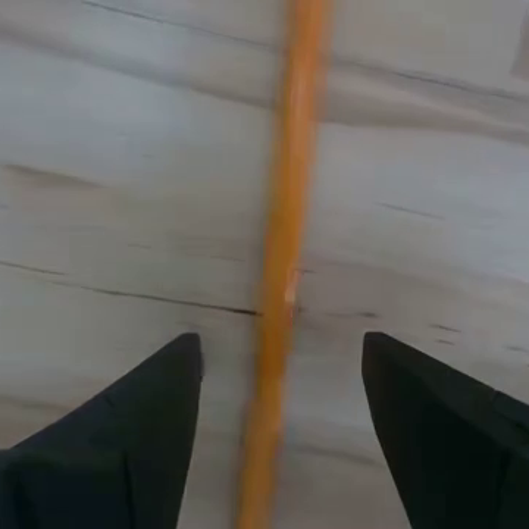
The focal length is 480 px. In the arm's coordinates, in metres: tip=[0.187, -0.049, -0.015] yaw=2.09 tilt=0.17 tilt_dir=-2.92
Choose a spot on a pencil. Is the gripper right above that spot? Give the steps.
Pencil: at (281, 279)
Where the gripper would land: (280, 346)
Gap right in the image ~ 0.000 m
Gap up in the image ~ 0.016 m
Image right, in the arm's axes = (cos(yaw), sin(yaw)) = (cos(2.09), sin(2.09)) = (-0.496, 0.868)
Image up, in the arm's axes = (-sin(yaw), cos(yaw)) = (-0.868, -0.496)
Move = gap right * image right + gap up * image up = 0.000 * (-0.496, 0.868) + 0.016 * (-0.868, -0.496) = (-0.014, -0.008) m
New position = tip + move = (0.187, -0.049) + (-0.014, -0.008) = (0.173, -0.057) m
Distance to move = sqrt((-0.014)**2 + (-0.008)**2) = 0.016 m
Lined up (within 0.02 m)? 0.016 < 0.02, so yes
